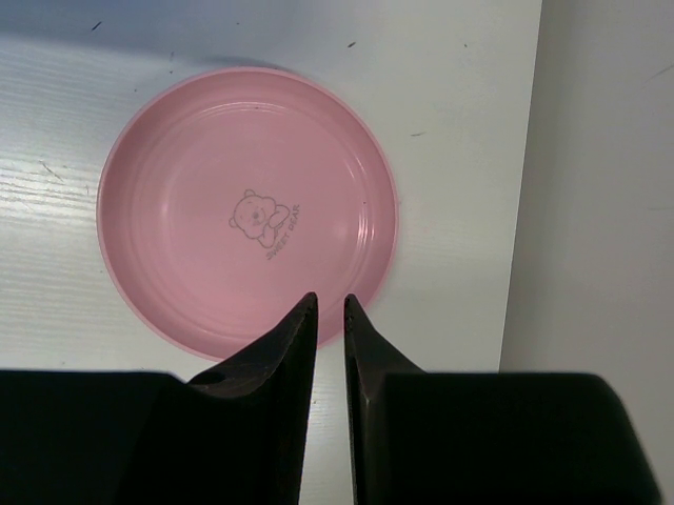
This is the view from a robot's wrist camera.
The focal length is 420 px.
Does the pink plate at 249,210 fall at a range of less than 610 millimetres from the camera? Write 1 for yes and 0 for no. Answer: 1
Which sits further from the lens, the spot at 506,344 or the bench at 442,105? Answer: The spot at 506,344
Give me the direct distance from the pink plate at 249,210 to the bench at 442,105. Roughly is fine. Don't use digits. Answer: One hundred eighty-five millimetres
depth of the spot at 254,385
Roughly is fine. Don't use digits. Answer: Seventy millimetres
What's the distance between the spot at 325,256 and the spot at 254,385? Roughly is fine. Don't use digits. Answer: Two hundred forty-six millimetres
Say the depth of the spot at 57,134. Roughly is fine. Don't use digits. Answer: Two hundred fifty-eight millimetres
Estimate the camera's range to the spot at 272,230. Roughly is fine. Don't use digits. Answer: Three hundred one millimetres
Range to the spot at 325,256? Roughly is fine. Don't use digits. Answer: Three hundred fifteen millimetres
